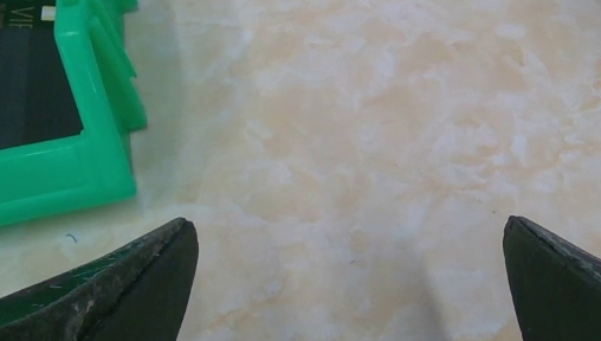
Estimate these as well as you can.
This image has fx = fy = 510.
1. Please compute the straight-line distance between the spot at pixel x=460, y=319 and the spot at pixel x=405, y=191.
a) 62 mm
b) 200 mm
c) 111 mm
a) 62 mm
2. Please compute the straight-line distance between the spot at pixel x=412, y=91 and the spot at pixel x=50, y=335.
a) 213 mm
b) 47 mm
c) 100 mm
a) 213 mm
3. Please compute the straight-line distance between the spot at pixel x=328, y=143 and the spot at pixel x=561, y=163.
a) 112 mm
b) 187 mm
a) 112 mm
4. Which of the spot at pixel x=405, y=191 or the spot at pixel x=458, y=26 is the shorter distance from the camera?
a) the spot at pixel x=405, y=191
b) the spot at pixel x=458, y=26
a) the spot at pixel x=405, y=191
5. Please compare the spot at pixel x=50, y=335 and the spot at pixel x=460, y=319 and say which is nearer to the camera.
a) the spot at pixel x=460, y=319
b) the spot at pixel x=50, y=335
b) the spot at pixel x=50, y=335
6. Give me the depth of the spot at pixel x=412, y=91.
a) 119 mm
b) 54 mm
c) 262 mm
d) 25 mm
c) 262 mm
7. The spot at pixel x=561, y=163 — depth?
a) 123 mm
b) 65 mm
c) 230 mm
c) 230 mm
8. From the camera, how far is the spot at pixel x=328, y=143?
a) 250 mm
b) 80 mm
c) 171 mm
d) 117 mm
a) 250 mm
